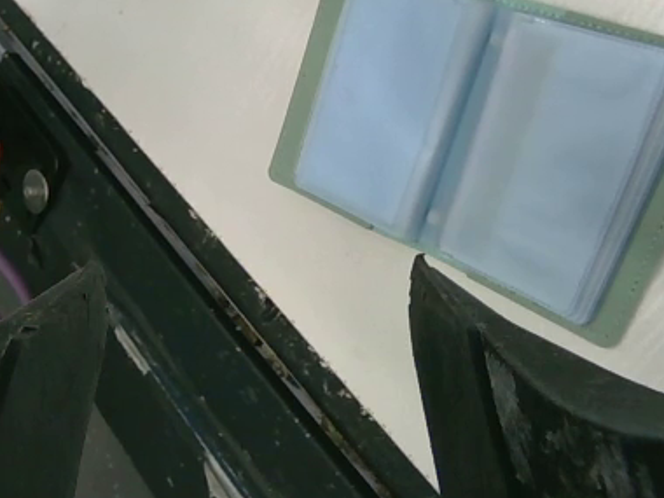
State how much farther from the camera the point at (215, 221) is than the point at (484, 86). 10.2 cm, approximately.
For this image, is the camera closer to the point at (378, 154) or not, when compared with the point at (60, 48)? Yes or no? Yes.
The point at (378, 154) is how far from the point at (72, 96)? About 24.2 cm apart.
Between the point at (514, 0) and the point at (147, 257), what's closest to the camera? It looks like the point at (514, 0) is nearer.
